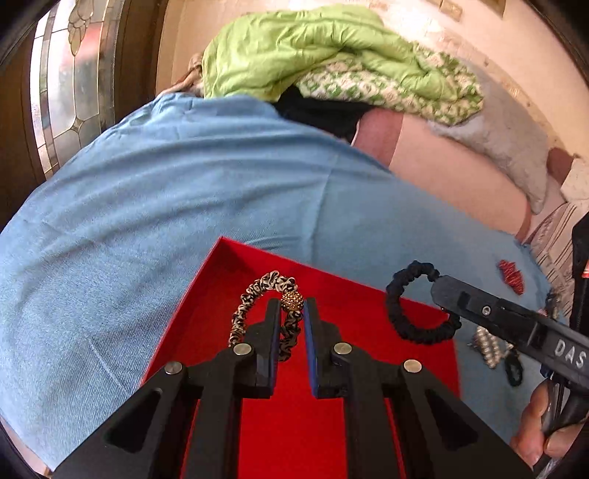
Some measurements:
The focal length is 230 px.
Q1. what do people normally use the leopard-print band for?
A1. it looks like a hair tie, so it's for holding hair back in a ponytail or bun.

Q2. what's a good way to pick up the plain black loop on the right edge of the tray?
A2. pinch one side of the band gently and lift it straight up so it doesn't snag or stretch.

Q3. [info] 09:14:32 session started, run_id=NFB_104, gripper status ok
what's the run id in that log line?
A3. NFB_104

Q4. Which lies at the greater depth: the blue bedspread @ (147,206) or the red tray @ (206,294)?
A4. The blue bedspread is the more distant one.

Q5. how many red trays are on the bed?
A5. just one

